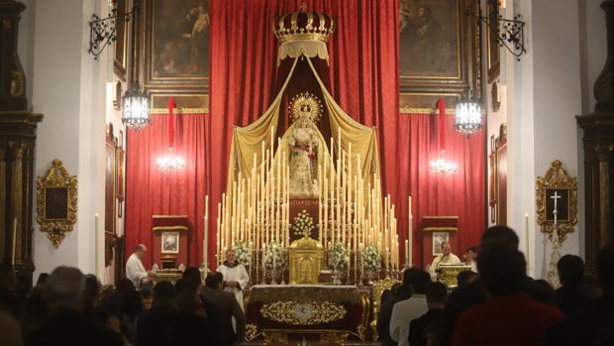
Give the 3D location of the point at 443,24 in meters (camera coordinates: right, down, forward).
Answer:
(3.45, -3.76, 26.41)

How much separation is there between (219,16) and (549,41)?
9.25 m

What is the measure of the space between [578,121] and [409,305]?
31.7 feet

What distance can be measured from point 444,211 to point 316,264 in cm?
667

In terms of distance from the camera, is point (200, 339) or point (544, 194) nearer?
point (200, 339)

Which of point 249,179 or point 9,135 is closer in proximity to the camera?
point 9,135

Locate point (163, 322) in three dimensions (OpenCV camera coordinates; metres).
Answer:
(-1.05, 1.10, 7.66)

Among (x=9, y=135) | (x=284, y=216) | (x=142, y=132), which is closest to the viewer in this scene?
(x=9, y=135)

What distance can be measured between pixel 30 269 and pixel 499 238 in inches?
564

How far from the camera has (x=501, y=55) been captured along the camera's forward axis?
69.2 feet

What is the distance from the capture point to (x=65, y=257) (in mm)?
18156

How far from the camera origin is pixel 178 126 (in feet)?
84.3

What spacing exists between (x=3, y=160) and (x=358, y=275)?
768 centimetres

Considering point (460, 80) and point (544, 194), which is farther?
point (460, 80)

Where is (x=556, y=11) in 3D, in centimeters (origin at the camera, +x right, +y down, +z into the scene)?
(447, -290, 1873)

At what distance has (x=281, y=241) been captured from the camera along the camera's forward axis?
2198 centimetres

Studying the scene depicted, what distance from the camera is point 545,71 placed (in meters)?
18.7

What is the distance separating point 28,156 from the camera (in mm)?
18297

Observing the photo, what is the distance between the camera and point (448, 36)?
26.4 meters

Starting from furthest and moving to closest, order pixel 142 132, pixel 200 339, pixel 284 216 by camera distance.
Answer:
1. pixel 142 132
2. pixel 284 216
3. pixel 200 339

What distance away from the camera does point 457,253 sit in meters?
24.9

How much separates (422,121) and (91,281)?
60.0 feet

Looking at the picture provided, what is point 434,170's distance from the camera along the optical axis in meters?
25.6
